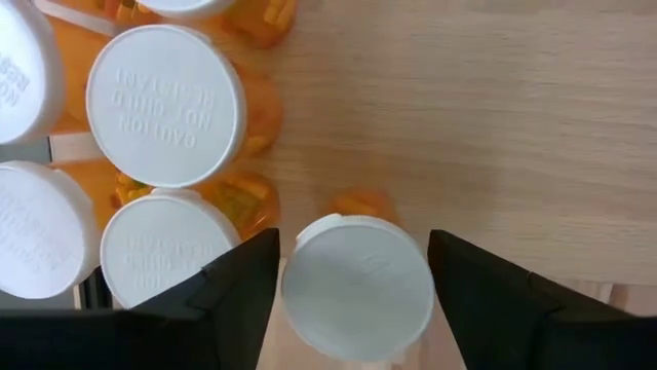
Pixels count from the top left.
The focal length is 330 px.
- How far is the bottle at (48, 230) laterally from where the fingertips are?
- Left 9.3cm
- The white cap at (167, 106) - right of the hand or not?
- Nope
